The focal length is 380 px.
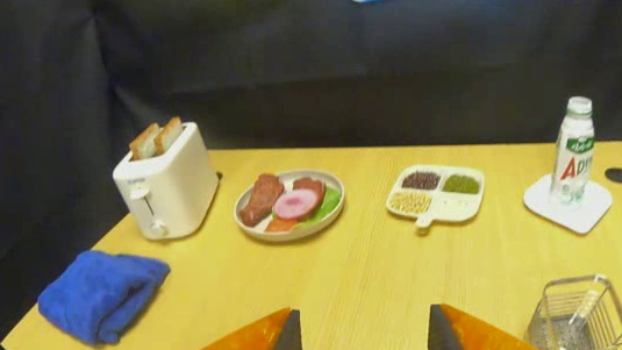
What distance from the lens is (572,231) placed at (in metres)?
0.445

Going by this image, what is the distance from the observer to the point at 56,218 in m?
0.859

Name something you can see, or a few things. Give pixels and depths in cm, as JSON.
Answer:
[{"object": "cutlery holder", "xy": [578, 325], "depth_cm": 30.6}, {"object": "toaster", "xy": [166, 191], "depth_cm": 57.0}, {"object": "bottle", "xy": [573, 151], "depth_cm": 44.3}, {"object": "blue towel", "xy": [100, 294], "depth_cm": 42.8}]

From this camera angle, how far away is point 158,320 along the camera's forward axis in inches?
18.02

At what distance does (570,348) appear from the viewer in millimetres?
287

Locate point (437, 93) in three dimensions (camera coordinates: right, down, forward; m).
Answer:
(0.258, -0.192, 0.723)

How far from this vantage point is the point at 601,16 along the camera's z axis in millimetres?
513

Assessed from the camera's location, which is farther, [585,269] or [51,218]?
[51,218]

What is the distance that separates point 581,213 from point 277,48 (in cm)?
69.9

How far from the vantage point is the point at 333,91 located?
79.2 centimetres

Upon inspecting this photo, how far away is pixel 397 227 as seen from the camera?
564 mm

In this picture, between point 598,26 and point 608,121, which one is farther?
point 608,121

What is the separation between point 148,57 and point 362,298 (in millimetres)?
845

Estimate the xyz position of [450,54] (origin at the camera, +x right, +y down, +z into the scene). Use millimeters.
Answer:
(272, -276, 671)

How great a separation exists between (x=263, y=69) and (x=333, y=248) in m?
0.494

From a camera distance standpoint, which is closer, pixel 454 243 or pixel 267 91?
pixel 454 243

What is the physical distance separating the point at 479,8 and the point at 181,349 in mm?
817

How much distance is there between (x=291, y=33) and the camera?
746mm
